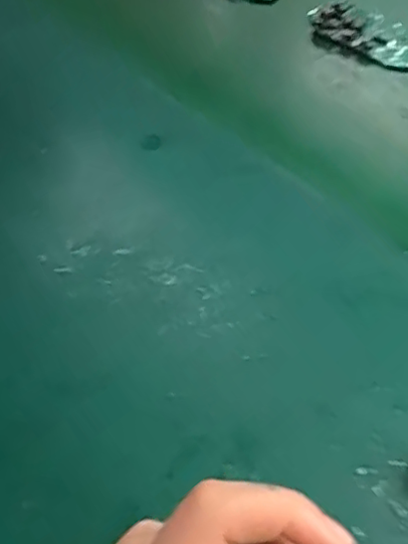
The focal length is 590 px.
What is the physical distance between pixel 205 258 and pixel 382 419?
0.138 meters

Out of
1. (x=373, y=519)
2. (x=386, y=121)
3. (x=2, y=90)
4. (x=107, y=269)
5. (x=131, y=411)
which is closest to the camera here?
(x=373, y=519)

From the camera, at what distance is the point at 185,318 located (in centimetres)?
35.2

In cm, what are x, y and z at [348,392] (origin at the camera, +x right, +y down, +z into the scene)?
(8.0, 6.7, 33.2)

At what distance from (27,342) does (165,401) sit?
93 mm

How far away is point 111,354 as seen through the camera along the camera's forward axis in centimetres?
34.4

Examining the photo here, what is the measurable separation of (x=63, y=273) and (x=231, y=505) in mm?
235

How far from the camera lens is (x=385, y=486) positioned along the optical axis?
30.7 cm

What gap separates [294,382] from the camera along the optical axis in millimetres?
337

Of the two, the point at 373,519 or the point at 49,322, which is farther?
the point at 49,322

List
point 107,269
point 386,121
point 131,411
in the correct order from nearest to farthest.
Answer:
1. point 131,411
2. point 107,269
3. point 386,121

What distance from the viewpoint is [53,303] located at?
0.364 metres

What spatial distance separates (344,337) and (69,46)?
1.954 feet

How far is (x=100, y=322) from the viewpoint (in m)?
0.357

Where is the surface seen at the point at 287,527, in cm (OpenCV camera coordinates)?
(2.4, 7.3, 17.1)

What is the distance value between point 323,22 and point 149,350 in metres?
0.314

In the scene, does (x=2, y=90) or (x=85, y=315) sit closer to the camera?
(x=85, y=315)

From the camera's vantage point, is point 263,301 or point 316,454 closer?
point 316,454

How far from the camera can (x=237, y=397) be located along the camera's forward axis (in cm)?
33.5

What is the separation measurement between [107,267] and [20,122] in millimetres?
448

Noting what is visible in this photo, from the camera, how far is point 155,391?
33.5 centimetres

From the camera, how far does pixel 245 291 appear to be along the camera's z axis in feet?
1.180

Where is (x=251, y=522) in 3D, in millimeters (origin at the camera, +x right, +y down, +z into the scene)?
(13, 72, 170)
